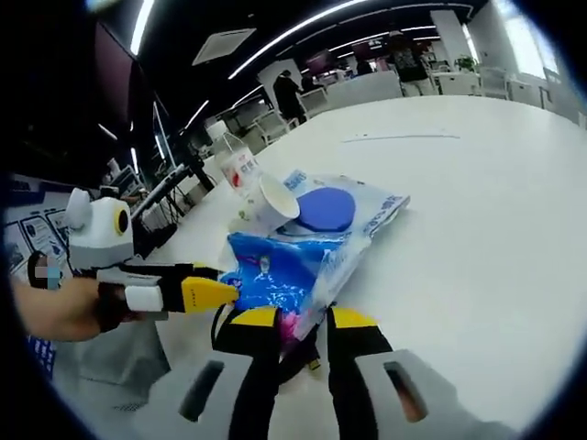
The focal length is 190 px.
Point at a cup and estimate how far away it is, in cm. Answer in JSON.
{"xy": [270, 206], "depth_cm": 20.7}
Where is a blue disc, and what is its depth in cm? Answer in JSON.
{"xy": [326, 208], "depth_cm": 24.8}
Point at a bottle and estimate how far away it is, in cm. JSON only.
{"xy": [235, 159], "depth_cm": 28.2}
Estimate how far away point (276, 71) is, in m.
4.269
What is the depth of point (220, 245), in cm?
32.3
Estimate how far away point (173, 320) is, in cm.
21.8
